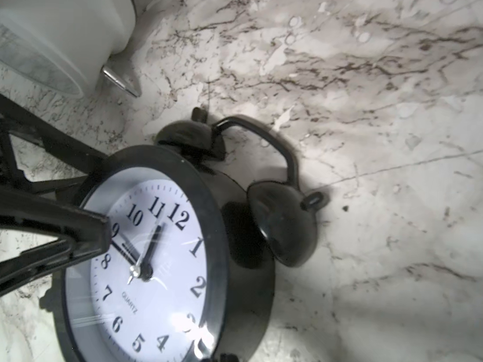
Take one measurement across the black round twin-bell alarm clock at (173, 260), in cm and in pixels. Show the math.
Physical size ≈ 13.1 cm
Opposite edges: (58, 337), (298, 177)
Size in the image = √((298 - 58)² + (337 - 177)²) = 288 px
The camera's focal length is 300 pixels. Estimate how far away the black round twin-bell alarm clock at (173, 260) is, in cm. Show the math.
Depth = focal length × physical size / size in the image = 300 × 13.1 / 288 = 13.6 cm
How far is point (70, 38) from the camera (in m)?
0.147
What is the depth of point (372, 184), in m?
0.117
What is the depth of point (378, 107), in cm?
11.9
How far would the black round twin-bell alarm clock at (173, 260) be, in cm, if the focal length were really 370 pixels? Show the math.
Depth = focal length × physical size / size in the image = 370 × 13.1 / 288 = 16.8 cm
